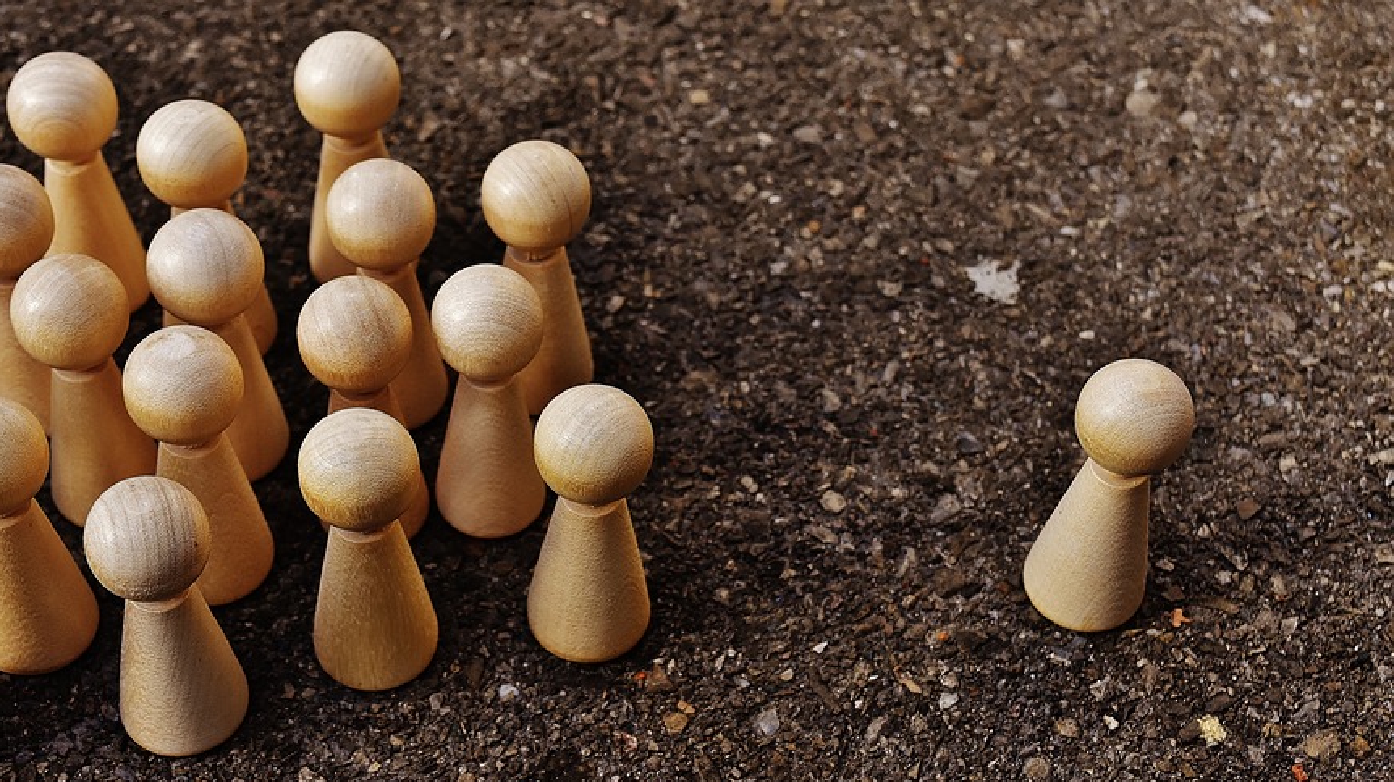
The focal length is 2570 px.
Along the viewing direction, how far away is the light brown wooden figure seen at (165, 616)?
approximately 47.1 cm

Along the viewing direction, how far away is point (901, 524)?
approximately 53.6 cm

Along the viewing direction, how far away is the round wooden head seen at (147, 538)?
approximately 45.5 cm

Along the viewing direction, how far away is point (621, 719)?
approximately 50.3 cm

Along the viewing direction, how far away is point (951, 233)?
approximately 60.0 cm

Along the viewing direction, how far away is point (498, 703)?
approximately 50.6 cm

